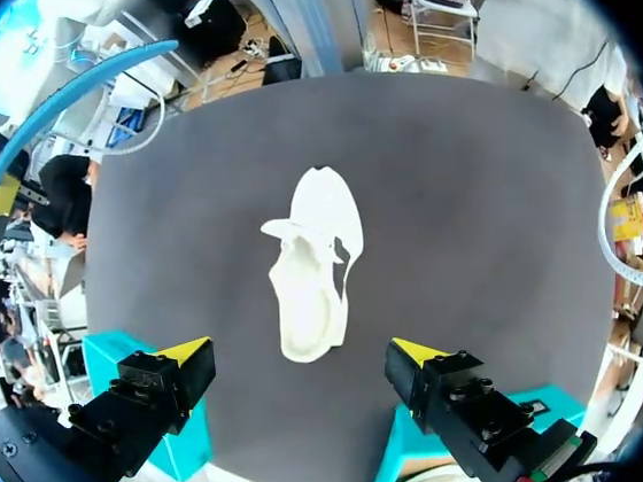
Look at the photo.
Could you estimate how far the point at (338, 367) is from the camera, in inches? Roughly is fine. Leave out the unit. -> 15
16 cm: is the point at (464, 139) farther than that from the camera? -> Yes
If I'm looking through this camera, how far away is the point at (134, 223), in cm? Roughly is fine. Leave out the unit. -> 52
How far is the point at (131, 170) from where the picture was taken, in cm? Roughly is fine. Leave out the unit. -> 56
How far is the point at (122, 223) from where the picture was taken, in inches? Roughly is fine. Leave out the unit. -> 21
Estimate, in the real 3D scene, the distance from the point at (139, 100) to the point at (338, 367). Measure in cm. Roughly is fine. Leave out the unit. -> 232
